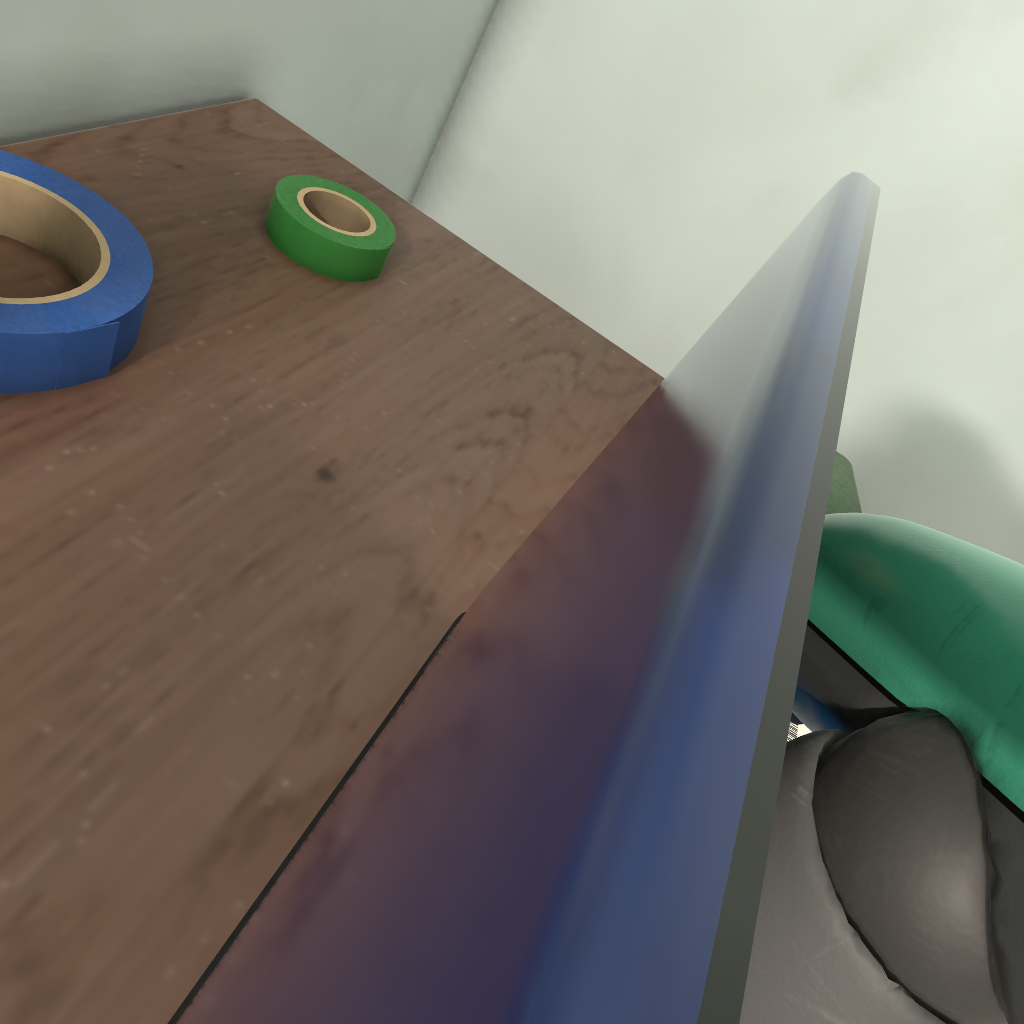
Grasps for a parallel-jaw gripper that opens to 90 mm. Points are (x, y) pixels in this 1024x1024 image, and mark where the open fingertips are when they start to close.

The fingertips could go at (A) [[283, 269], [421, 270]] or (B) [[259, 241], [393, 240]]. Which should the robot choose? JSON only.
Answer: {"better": "B", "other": "slips"}

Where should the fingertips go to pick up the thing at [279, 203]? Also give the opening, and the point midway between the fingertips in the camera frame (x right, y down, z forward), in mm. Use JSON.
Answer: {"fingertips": [[246, 200], [403, 270]], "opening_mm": 83, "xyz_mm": [-94, -139, 454]}

